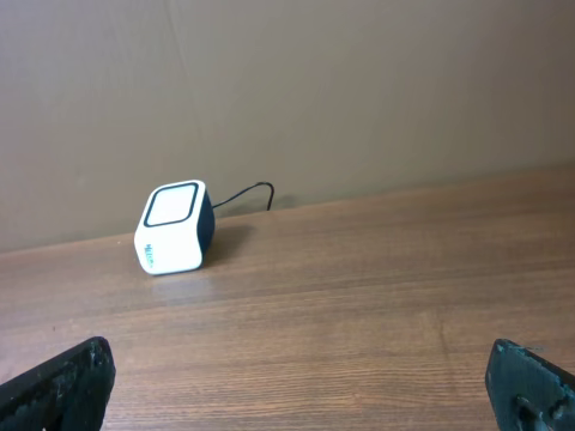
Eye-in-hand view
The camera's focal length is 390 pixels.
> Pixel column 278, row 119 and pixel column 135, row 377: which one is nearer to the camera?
Pixel column 135, row 377
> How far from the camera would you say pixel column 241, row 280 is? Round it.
19 inches
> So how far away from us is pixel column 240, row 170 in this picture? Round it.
26 inches
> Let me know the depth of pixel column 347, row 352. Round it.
13 inches
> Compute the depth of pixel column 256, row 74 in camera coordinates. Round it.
23 inches
